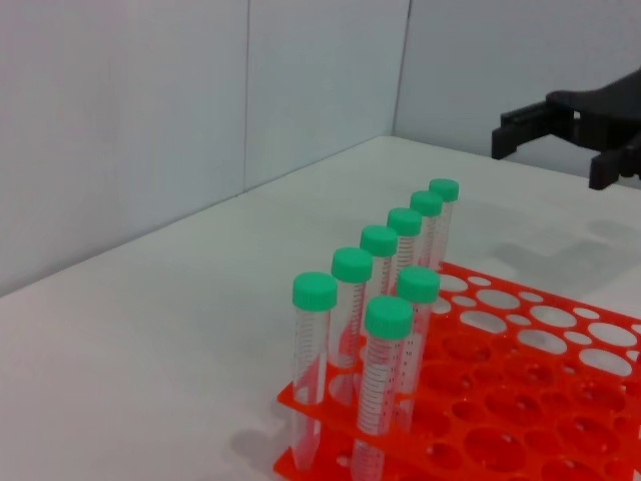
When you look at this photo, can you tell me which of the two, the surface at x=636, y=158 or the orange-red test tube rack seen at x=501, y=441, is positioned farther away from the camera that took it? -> Probably the surface at x=636, y=158.
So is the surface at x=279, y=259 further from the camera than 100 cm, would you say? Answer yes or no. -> no
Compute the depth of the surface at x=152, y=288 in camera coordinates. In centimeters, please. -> Roughly 50 cm.
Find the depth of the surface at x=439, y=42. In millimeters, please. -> 938 mm from the camera.
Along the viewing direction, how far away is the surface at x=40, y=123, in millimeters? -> About 462 mm.
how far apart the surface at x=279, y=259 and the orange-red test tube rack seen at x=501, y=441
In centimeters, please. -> I get 31 cm.
